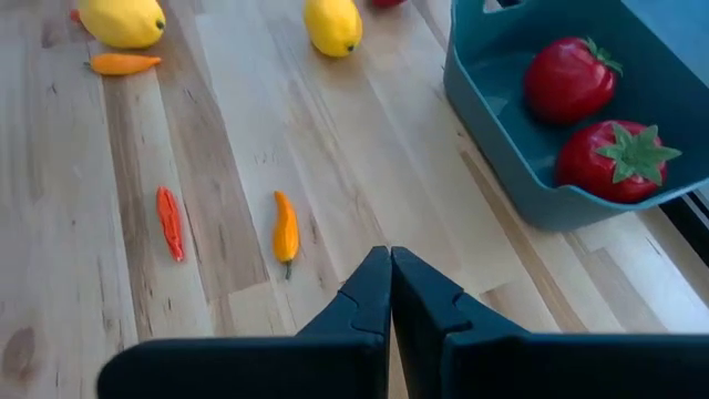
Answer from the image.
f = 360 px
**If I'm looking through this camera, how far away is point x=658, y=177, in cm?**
Roughly 23.3 centimeters

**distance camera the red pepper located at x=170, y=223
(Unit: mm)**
Roughly 252 millimeters

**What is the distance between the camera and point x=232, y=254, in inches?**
Roughly 10.0 inches

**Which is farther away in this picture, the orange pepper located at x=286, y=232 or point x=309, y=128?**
Point x=309, y=128

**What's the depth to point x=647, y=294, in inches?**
Roughly 10.6 inches

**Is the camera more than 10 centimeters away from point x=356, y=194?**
Yep

